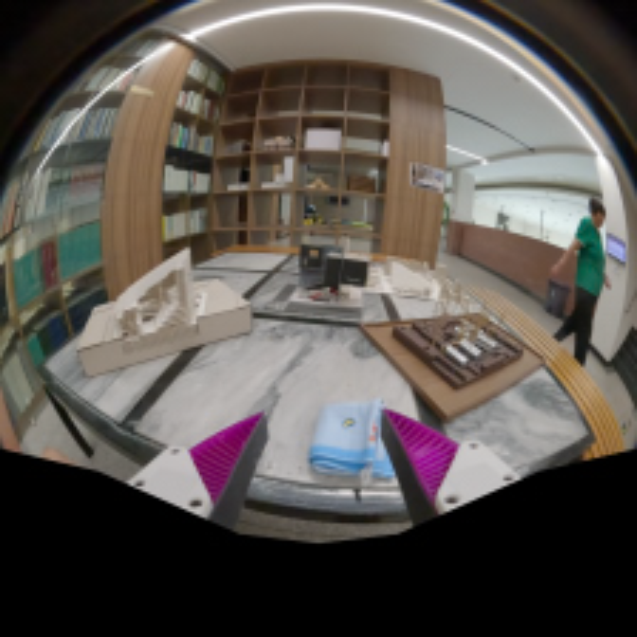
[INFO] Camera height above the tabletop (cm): 35.5
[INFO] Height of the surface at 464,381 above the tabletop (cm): 2.3
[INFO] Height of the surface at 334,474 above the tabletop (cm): 0.0
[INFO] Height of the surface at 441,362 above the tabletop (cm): 2.5
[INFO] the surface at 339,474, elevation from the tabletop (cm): 0.0
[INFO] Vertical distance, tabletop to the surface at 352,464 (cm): 2.8
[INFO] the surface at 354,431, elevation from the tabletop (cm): 2.6
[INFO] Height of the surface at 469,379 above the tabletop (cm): 2.5
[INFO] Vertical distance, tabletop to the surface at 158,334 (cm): 6.7
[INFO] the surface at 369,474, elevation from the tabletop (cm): 2.0
